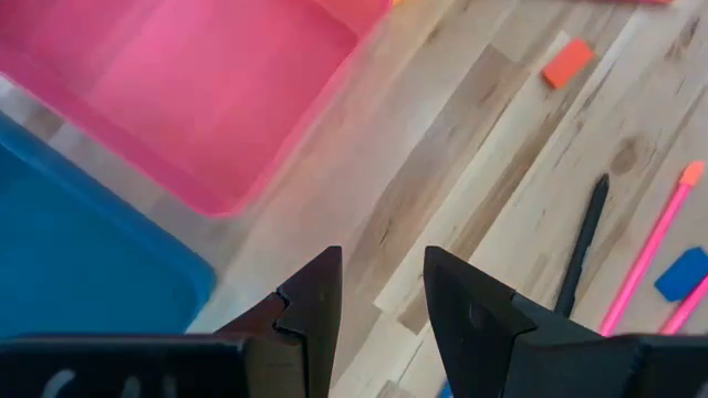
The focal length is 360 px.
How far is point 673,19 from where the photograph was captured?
309 mm

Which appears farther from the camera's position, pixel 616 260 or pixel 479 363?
pixel 616 260

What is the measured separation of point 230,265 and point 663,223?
35.7 centimetres

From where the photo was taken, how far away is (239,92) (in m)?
0.28

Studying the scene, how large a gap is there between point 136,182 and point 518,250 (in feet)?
0.99

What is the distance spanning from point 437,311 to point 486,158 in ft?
0.74

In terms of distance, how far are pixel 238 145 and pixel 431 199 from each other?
15.6cm

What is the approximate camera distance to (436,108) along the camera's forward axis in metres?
0.29

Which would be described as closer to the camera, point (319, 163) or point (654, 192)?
point (319, 163)

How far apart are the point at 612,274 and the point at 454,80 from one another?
209 mm

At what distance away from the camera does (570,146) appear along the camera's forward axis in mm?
297

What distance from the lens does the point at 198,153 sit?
27.0cm

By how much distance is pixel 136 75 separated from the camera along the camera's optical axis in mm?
268

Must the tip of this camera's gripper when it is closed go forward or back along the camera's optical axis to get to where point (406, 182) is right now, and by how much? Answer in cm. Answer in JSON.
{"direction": "forward", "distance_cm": 17.5}

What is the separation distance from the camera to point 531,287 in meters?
0.29

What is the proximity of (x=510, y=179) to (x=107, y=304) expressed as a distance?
325 millimetres

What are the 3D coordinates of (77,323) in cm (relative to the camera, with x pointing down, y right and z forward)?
(8.9, -20.4, 26.0)

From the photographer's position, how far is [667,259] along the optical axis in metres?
0.30

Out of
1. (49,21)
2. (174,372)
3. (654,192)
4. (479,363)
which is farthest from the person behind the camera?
(654,192)

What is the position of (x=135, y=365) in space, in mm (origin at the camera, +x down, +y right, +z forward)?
(16, -22, 35)

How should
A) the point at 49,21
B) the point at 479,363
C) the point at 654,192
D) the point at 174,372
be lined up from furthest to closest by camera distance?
the point at 654,192 → the point at 49,21 → the point at 479,363 → the point at 174,372

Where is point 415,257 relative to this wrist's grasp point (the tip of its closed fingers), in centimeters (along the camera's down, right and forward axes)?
(2.4, 3.6, 17.4)

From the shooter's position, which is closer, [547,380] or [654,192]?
[547,380]

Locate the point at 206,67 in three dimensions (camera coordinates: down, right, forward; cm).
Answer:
(-10.3, -11.5, 27.3)

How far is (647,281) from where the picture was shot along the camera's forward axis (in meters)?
0.30

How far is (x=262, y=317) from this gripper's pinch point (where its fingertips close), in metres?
0.05

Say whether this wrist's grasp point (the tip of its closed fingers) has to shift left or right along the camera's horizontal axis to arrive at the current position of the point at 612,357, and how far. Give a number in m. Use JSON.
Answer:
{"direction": "right", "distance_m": 0.019}
